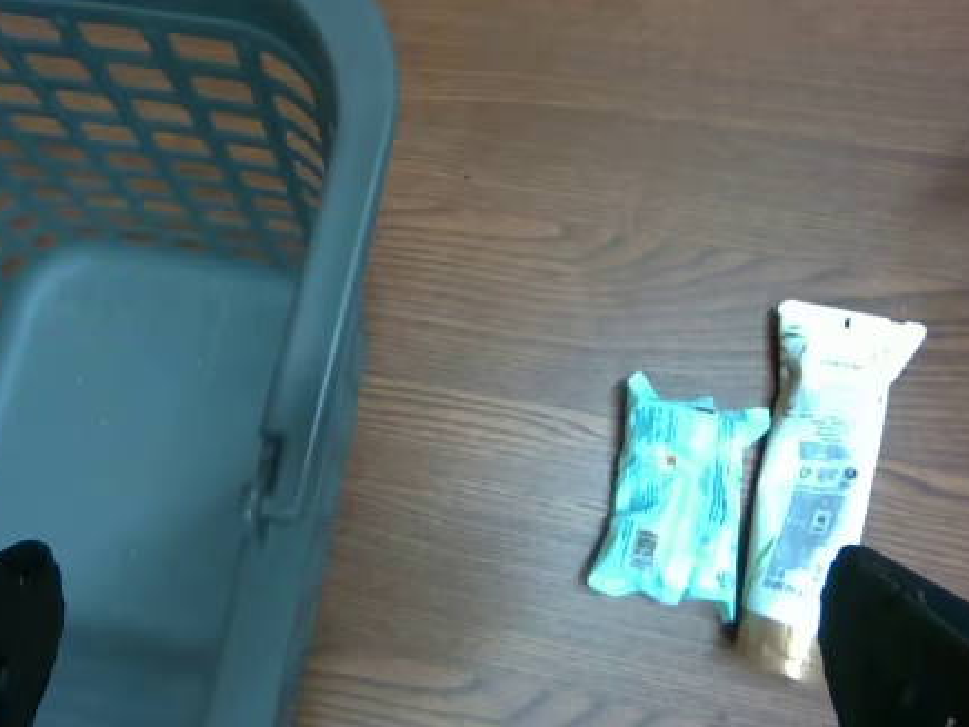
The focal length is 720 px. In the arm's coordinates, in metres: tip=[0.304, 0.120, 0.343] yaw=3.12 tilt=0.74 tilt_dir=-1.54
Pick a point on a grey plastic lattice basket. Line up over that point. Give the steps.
Grey plastic lattice basket: pixel (56, 118)
Spot straight below the gripper: (453, 547)
Offset right in the picture ≈ -0.176 m
Offset up in the picture ≈ 0.183 m
Picture right, in the arm's axes = (cos(yaw), sin(yaw)) = (cos(3.12), sin(3.12)) = (-1.000, 0.022)
Picture up, in the arm's axes = (-sin(yaw), cos(yaw)) = (-0.022, -1.000)
Move = offset right × picture right + offset up × picture up = -0.176 × (-1.000, 0.022) + 0.183 × (-0.022, -1.000) = (0.172, -0.187) m
Goal = tip + move = (0.304, 0.120) + (0.172, -0.187) = (0.476, -0.067) m
Length of the move = √(0.172² + (-0.187)²) = 0.254 m
Already lined up (within 0.02 m)? 0.254 ≥ 0.02, so no
